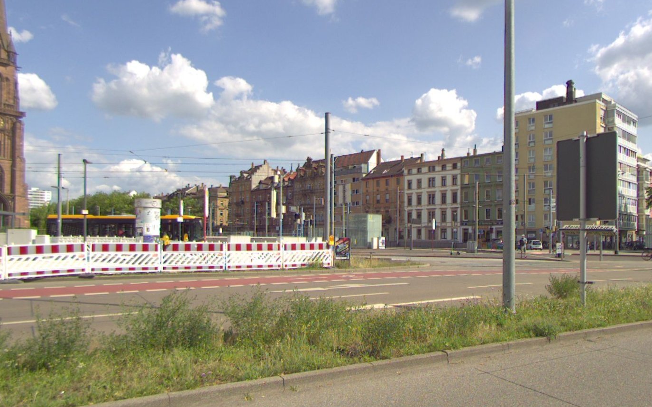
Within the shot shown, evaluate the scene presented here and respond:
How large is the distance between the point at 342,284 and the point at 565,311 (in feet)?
21.1

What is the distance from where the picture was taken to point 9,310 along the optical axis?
28.4 feet

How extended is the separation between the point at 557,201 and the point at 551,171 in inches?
24.2

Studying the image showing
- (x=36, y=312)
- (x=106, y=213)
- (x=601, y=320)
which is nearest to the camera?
(x=601, y=320)

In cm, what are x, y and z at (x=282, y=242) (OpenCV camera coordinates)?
(-163, 144, 1775)

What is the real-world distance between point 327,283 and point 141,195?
38.0 feet

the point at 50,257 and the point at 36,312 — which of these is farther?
the point at 50,257

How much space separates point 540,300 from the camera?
9.65 meters

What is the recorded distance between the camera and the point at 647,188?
231 feet

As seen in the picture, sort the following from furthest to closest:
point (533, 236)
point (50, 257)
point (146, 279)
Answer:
point (533, 236)
point (50, 257)
point (146, 279)

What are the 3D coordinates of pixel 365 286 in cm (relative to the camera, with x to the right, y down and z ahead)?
(108, 215, 1238)

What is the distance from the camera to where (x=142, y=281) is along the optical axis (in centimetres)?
1299

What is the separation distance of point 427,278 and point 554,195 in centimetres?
598

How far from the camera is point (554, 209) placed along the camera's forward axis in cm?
943

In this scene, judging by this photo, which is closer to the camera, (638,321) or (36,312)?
(638,321)

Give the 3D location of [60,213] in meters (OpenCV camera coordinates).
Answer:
(-20.87, 0.78, 37.70)

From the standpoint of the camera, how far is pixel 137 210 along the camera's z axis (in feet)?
68.7

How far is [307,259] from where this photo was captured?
18.3m

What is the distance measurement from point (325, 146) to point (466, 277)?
10.4 metres

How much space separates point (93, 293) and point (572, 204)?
1047 cm

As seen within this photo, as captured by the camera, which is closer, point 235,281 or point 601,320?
point 601,320

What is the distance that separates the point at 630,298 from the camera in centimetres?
879

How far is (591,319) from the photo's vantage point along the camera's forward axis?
22.2ft
